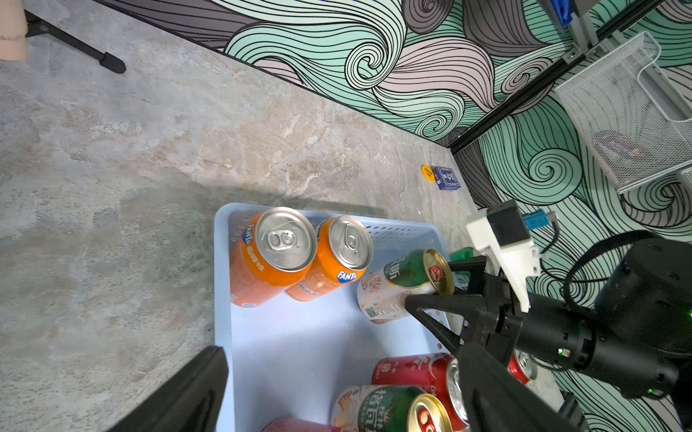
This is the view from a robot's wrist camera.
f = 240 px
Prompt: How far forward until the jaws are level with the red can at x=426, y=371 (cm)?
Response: 9.6 cm

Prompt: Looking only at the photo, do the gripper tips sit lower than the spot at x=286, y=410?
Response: no

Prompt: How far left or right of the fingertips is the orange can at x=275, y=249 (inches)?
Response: 2.1 in to the left

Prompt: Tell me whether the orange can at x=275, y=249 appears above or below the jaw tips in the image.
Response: above

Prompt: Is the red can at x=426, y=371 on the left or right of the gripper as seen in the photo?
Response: right

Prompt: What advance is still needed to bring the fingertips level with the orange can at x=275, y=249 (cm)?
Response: 9.8 cm

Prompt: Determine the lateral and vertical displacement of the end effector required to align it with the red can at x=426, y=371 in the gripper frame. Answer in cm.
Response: 8.8 cm to the right; 15.7 cm down

